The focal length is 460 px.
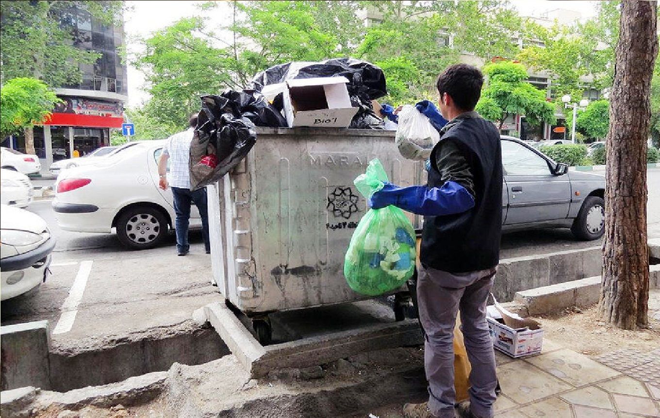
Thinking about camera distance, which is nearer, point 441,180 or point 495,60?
point 441,180

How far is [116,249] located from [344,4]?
1296cm

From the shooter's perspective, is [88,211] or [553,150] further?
[553,150]

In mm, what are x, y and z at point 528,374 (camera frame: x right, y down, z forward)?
(1279, 1067, 2947)

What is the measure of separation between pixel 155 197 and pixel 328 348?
4.52 meters

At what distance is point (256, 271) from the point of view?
2777 mm

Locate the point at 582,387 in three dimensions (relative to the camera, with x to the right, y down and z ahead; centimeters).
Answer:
(156, 110, 283)

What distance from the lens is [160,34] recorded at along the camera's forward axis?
42.7 ft

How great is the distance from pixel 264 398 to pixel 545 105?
2245 cm

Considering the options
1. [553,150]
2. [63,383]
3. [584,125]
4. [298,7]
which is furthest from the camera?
[584,125]

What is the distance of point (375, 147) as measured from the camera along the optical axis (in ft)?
10.0

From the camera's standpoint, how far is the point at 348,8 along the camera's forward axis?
1594 centimetres

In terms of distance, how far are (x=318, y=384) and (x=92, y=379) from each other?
1787 mm

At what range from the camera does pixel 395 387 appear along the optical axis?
280 centimetres

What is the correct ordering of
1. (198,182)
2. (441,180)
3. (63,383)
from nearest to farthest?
(441,180), (198,182), (63,383)

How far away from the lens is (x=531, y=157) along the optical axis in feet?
21.2

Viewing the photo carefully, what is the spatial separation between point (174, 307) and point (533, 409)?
305cm

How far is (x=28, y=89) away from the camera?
2320 mm

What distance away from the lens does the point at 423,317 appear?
245cm

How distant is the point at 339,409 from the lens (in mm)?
2623

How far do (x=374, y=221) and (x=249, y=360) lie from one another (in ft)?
3.60

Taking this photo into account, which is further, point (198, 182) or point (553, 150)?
point (553, 150)

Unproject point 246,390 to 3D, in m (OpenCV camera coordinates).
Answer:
(-0.46, 1.01, 2.55)
